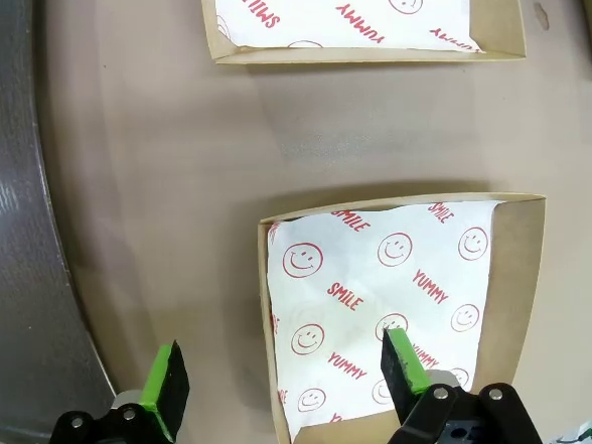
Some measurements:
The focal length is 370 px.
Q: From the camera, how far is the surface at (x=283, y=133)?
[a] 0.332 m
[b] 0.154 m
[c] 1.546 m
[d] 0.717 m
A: [b]
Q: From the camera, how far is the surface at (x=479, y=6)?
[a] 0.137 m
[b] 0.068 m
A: [a]
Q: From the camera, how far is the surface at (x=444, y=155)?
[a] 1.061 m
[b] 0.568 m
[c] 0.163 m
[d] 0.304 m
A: [c]
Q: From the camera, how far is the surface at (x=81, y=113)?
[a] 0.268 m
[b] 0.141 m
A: [b]
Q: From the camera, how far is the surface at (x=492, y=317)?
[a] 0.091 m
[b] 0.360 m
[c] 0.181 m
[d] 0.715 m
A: [c]
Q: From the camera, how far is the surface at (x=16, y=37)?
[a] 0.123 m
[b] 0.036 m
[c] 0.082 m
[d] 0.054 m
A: [a]
